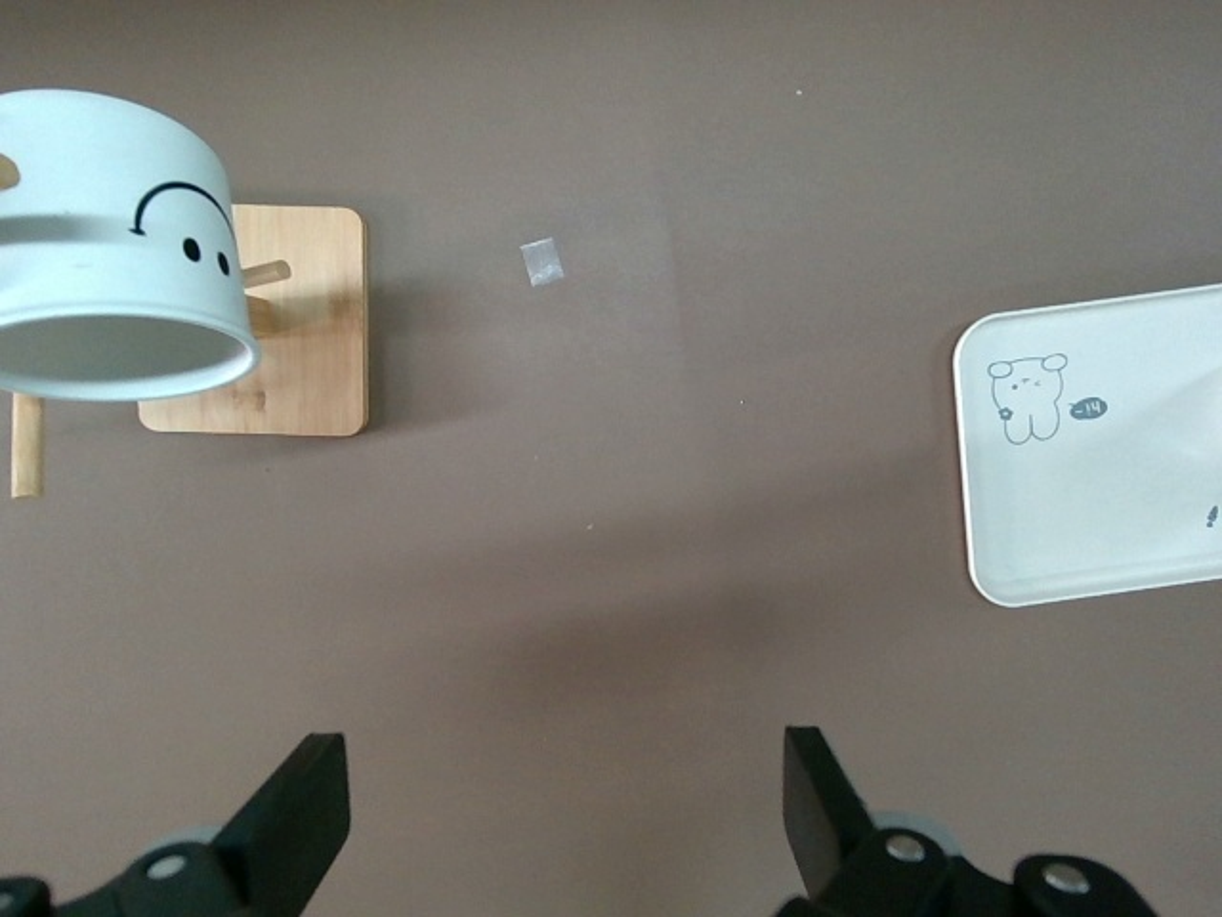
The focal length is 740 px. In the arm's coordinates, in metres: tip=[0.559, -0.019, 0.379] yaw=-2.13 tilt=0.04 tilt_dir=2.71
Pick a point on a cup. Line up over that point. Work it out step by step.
Cup: at (115, 230)
Where the gripper would land: (600, 484)
Error right in the picture ≈ -0.156 m
Error up in the picture ≈ 0.132 m
Picture right, in the arm's axes = (cos(yaw), sin(yaw)) = (cos(-2.13), sin(-2.13)) = (-0.531, -0.848)
Picture up, in the arm's axes = (-sin(yaw), cos(yaw)) = (0.848, -0.531)
Move = error right × picture right + error up × picture up = -0.156 × (-0.531, -0.848) + 0.132 × (0.848, -0.531) = (0.195, 0.062) m
Goal = tip + move = (0.559, -0.019) + (0.195, 0.062) = (0.754, 0.043) m
Distance to move = √(0.195² + 0.062²) = 0.205 m
Lined up before the move (within 0.02 m)? 0.205 ≥ 0.02, so no
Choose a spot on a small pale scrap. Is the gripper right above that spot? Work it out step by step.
Small pale scrap: at (543, 262)
Where the gripper would land: (600, 484)
Error right in the picture ≈ -0.038 m
Error up in the picture ≈ 0.160 m
Picture right, in the arm's axes = (cos(yaw), sin(yaw)) = (cos(-2.13), sin(-2.13)) = (-0.531, -0.848)
Picture up, in the arm's axes = (-sin(yaw), cos(yaw)) = (0.848, -0.531)
Move = error right × picture right + error up × picture up = -0.038 × (-0.531, -0.848) + 0.160 × (0.848, -0.531) = (0.156, -0.053) m
Goal = tip + move = (0.559, -0.019) + (0.156, -0.053) = (0.715, -0.072) m
Distance to move = √(0.156² + (-0.053)²) = 0.165 m
Lined up (within 0.02 m)? 0.165 ≥ 0.02, so no
